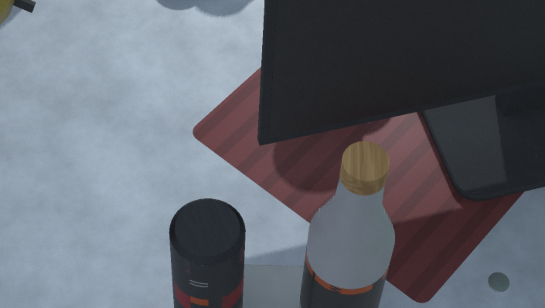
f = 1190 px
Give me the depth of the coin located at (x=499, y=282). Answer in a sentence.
I'd estimate 1183 millimeters.

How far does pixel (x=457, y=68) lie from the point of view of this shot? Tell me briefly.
Depth: 1163 millimeters.

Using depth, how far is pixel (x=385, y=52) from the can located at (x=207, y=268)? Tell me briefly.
Looks like 372 millimeters.

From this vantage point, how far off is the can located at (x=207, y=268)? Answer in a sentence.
I'd say 815 millimeters.

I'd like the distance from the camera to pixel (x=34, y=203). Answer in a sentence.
I'd estimate 1215 millimeters.

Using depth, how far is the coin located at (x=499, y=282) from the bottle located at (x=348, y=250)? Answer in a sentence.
I get 435 millimeters.

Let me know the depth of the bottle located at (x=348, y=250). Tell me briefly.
Looks like 790 millimeters.

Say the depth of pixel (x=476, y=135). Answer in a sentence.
I'd say 1272 millimeters.

